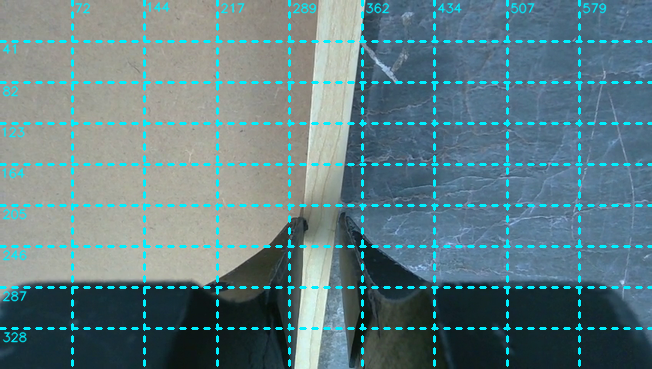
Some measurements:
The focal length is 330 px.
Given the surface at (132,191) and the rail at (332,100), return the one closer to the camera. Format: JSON {"estimate": "rail at (332,100)"}
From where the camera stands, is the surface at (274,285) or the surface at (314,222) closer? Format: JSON {"estimate": "surface at (274,285)"}
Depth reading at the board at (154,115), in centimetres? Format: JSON {"estimate_cm": 14.2}
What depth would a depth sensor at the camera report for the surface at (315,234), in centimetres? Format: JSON {"estimate_cm": 15.1}
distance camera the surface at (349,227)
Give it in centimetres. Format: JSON {"estimate_cm": 12.4}
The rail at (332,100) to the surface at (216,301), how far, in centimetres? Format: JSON {"estimate_cm": 9.7}
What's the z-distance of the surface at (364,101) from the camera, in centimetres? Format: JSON {"estimate_cm": 13.6}
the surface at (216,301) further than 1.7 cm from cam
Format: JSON {"estimate": true}
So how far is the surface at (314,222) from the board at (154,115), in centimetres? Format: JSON {"estimate_cm": 8.3}
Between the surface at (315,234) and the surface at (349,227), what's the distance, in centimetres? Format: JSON {"estimate_cm": 3.1}
